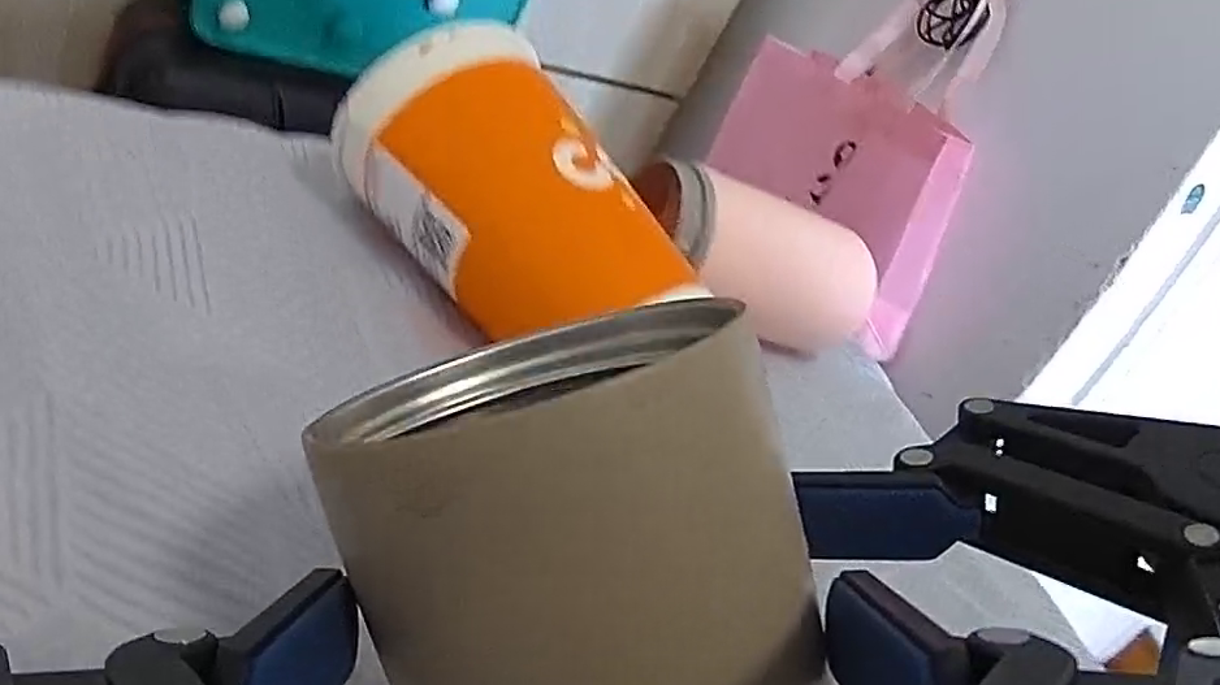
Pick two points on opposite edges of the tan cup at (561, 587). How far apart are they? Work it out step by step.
Real size ~ 6.3 cm
Endpoints: (374, 634), (801, 528)
Apparent size = sqrt((801 - 374)**2 + (634 - 528)**2) = 440 px
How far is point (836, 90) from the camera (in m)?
1.007
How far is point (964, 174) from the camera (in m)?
0.894
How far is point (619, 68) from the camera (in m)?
1.215
